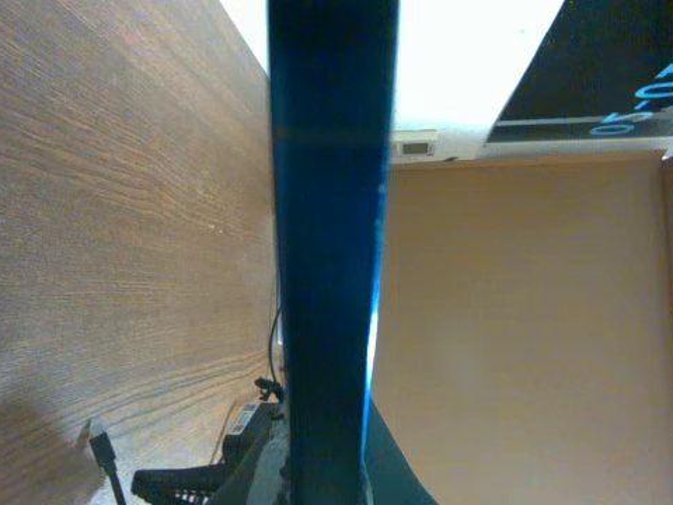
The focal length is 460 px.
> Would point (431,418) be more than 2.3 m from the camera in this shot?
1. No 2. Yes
1
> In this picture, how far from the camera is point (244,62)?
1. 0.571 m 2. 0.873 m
1
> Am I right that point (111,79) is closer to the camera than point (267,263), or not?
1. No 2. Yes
2
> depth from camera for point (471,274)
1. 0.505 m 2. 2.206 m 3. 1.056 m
3
